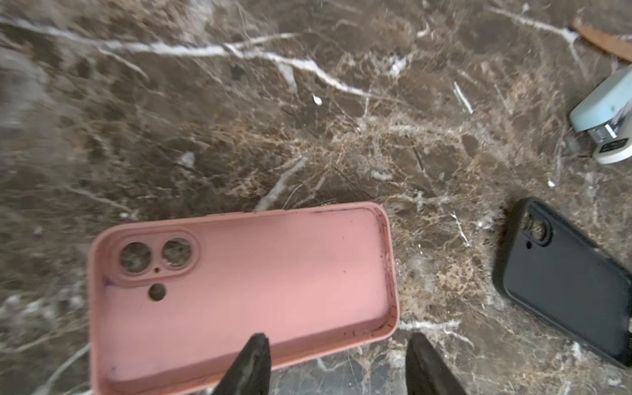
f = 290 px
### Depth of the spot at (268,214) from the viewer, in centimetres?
The spot at (268,214) sits 16.3 cm from the camera.

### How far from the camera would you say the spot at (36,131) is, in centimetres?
Relative to the camera, the spot at (36,131) sits at a depth of 14.4 cm.

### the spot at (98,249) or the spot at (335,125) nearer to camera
Weighing the spot at (98,249) against the spot at (335,125) for camera distance, the nearer is the spot at (98,249).

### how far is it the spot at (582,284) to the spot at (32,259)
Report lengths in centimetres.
The distance of the spot at (582,284) from the spot at (32,259) is about 35.0 cm.

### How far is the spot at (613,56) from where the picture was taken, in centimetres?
The distance from the camera to the spot at (613,56) is 27.5 cm.

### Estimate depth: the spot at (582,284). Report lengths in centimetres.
The image puts the spot at (582,284) at a depth of 21.7 cm.

